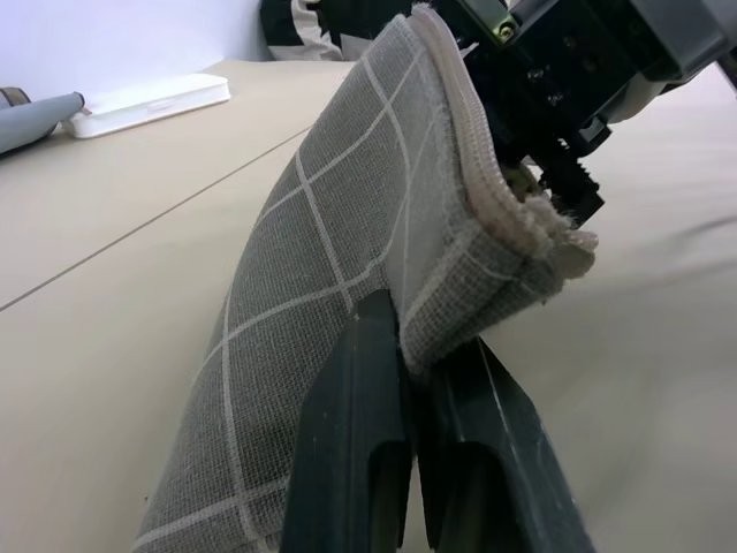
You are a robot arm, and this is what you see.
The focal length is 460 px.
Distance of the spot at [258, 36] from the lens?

Relative to the camera, the spot at [258, 36] sits at a depth of 858 millimetres.

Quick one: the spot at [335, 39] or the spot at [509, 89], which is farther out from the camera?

Of the spot at [509, 89] and the spot at [335, 39], the more remote from the camera is the spot at [335, 39].

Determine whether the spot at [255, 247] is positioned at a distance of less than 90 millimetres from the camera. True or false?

False.

